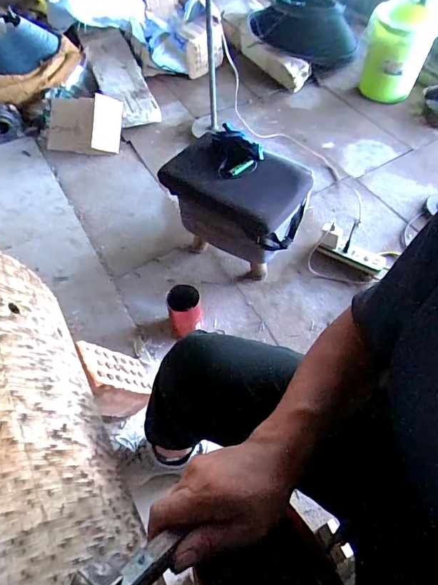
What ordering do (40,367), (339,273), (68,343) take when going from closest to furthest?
(40,367)
(68,343)
(339,273)

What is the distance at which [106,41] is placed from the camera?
1824 millimetres

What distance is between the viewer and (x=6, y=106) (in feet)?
4.874

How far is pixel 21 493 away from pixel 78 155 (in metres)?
1.382

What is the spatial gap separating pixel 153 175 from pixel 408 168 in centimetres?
91.9

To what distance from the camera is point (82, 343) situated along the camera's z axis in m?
0.819

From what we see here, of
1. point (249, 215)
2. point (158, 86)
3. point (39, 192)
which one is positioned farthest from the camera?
point (158, 86)

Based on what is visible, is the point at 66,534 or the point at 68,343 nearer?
the point at 66,534

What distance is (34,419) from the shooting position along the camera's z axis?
411 millimetres

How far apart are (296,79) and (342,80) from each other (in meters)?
0.231

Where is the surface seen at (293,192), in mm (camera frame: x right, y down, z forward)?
(187, -251, 1012)

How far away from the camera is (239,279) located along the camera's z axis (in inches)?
46.69

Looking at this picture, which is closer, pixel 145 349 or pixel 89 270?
pixel 145 349

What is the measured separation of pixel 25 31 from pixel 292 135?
1143 millimetres

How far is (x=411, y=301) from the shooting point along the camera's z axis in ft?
1.482

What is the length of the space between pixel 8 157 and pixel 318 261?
1191 millimetres

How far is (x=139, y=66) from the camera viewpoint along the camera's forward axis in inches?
67.25

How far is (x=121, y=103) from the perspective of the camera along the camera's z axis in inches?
60.58

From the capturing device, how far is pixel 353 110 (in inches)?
65.53

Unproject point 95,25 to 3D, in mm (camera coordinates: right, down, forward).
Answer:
(-556, -1202, 1812)

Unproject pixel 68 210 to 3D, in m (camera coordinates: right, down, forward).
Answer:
(-0.499, -0.274, 1.362)

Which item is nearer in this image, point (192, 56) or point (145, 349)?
point (145, 349)

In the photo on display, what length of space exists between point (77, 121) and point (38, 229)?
0.520m
